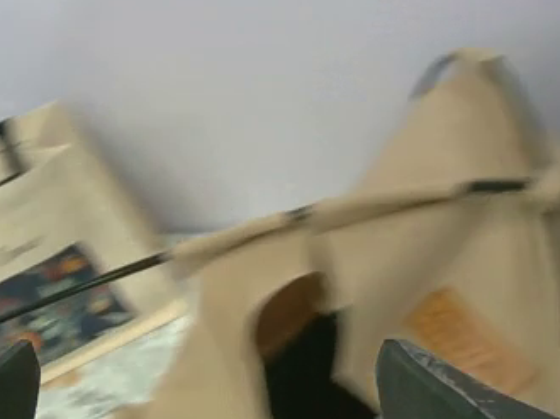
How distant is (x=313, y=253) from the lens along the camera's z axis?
33.7cm

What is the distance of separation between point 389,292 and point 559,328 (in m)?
0.081

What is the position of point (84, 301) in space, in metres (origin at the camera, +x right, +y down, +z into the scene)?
(-0.225, 0.105, 0.740)

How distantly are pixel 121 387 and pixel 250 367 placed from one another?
429 millimetres

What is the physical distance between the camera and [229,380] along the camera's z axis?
36.1 cm

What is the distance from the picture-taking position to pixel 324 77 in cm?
63.2

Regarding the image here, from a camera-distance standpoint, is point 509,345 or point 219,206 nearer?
point 509,345

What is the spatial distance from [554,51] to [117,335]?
1.766ft

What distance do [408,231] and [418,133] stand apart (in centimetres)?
9.5

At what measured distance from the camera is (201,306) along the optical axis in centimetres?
36.4

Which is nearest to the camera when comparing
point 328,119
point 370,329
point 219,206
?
point 370,329

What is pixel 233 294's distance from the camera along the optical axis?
13.86 inches

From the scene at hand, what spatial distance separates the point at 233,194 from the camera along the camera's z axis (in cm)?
80.1

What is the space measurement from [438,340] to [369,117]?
348 millimetres

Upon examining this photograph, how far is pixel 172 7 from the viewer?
623 millimetres

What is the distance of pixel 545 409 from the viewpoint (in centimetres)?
32.5

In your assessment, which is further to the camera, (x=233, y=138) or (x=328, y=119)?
(x=233, y=138)

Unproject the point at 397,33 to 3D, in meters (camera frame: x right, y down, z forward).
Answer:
(0.096, -0.145, 0.578)

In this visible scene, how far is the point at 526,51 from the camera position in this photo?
558mm

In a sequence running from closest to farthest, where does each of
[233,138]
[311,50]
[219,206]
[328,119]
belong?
[311,50]
[328,119]
[233,138]
[219,206]

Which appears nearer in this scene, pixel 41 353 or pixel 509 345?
pixel 509 345

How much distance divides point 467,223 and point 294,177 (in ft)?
1.371

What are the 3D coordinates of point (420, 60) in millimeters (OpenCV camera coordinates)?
(117, -125, 591)
